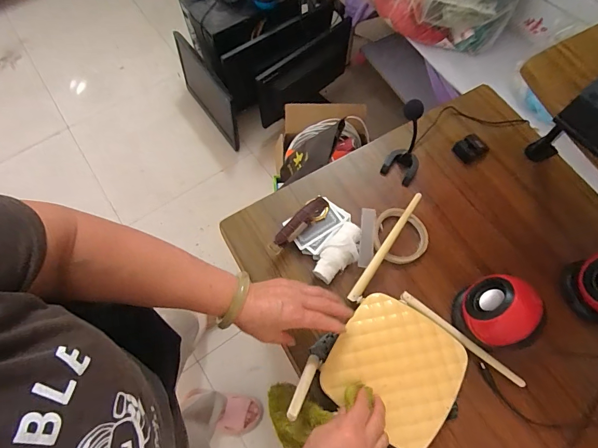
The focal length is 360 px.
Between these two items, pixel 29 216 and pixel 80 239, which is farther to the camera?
pixel 80 239

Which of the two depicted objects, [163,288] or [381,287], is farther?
[381,287]

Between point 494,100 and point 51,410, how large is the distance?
79.8 centimetres

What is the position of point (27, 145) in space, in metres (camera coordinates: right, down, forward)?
(-1.242, -0.358, 1.648)

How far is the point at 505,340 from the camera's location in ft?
1.53

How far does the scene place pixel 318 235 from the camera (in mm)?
583

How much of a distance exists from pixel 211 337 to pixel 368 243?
833 mm

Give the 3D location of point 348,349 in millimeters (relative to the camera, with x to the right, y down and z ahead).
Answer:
(68, 174, 501)

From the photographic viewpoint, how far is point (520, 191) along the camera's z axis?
65.5 cm

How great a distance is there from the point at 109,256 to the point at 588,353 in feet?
2.17

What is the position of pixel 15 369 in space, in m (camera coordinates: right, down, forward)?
(-0.158, 0.082, 0.201)

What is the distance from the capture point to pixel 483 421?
50.4cm

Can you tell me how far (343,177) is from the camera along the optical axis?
0.65 meters

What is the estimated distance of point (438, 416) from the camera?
46.9cm

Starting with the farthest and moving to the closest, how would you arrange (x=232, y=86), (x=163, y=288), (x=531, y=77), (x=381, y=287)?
(x=232, y=86) → (x=381, y=287) → (x=531, y=77) → (x=163, y=288)

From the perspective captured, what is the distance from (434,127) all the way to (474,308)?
1.124 ft

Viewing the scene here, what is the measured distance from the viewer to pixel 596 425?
49.9 cm

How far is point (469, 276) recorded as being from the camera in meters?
0.59

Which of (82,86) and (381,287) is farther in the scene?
(82,86)

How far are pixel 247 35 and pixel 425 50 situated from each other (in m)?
0.65

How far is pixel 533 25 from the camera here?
923mm

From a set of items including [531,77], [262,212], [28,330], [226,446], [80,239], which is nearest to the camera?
[28,330]

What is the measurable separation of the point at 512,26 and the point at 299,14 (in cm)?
72.5
